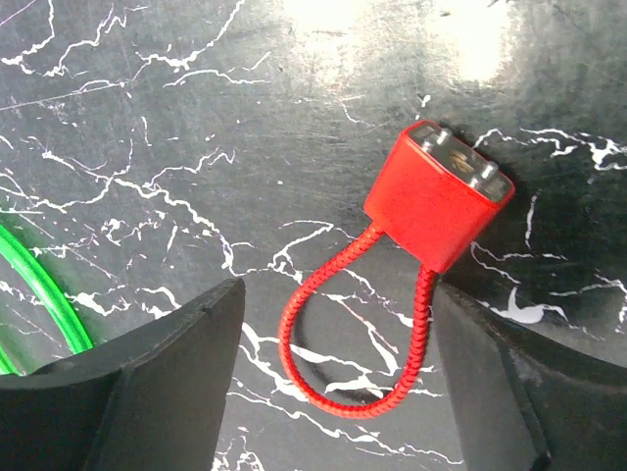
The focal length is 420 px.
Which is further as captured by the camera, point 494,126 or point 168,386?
point 494,126

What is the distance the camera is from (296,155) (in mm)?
159

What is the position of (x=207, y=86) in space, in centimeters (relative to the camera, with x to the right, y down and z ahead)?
(-4.1, -5.8, 16.8)

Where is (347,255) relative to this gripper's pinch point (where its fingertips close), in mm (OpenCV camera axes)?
(4, -12, 9)

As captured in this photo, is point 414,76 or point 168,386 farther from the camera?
point 414,76

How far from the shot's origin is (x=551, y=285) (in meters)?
0.13

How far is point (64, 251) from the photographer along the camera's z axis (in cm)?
28.2

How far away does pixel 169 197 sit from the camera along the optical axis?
20.6 centimetres

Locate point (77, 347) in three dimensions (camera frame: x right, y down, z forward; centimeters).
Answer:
(-16.6, 7.9, 30.8)

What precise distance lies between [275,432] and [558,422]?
203 mm

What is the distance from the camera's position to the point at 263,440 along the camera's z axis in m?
0.25

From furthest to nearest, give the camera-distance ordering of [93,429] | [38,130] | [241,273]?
1. [38,130]
2. [241,273]
3. [93,429]

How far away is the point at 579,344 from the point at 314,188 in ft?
0.34

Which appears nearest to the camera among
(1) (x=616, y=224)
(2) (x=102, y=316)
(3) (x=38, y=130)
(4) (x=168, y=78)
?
(1) (x=616, y=224)

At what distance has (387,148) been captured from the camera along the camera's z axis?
138 mm

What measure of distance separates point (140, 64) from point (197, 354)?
5.25 inches

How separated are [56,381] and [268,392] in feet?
0.58

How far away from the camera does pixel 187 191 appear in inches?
7.79

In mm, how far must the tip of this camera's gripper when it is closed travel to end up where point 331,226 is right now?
27

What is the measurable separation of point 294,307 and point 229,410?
110 millimetres

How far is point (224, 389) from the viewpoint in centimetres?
13.2

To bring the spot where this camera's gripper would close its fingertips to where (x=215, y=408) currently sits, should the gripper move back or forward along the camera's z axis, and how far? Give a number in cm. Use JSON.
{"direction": "back", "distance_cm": 2.6}

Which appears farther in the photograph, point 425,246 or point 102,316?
point 102,316

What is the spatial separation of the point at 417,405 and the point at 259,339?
83mm

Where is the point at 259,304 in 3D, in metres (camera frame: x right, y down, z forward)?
(-0.025, 0.033, 0.203)

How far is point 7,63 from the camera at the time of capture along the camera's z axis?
233mm

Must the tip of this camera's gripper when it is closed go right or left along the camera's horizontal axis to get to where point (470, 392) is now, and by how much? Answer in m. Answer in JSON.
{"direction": "right", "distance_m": 0.032}
